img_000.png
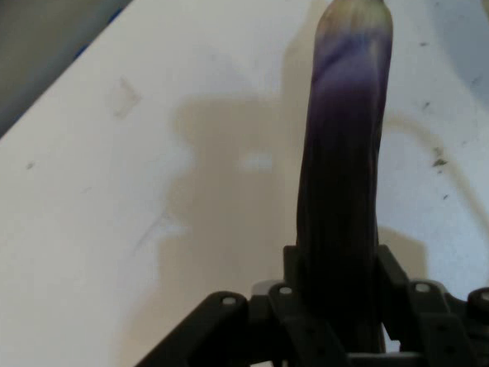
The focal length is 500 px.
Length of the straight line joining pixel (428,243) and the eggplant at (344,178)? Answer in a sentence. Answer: It comes to 122 millimeters.
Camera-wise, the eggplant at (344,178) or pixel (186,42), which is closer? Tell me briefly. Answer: Going with the eggplant at (344,178).
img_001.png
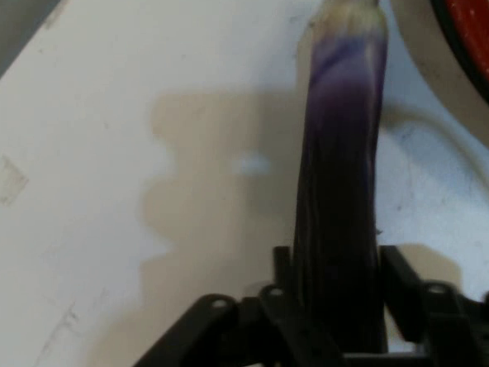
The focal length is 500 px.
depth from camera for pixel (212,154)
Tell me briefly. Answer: Depth: 233 millimeters.
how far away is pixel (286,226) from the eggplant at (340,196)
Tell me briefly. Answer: Looks like 65 millimeters.
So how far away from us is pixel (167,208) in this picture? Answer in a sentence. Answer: Pixel (167,208) sits about 236 millimeters away.
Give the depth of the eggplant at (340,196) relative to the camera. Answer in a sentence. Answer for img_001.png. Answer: The eggplant at (340,196) sits about 164 millimeters away.
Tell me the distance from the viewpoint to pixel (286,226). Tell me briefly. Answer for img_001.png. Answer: Estimated at 226 millimeters.
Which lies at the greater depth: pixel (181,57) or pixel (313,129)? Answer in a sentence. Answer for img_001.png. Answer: Pixel (181,57), it's more distant.
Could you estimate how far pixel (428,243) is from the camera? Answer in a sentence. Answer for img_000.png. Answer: Pixel (428,243) sits about 258 millimeters away.
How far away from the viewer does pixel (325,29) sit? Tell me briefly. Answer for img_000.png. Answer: Roughly 168 millimeters.
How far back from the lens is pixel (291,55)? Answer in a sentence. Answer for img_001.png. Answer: Pixel (291,55) sits about 228 millimeters away.
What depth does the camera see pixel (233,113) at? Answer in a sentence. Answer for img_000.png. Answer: Pixel (233,113) sits about 282 millimeters away.
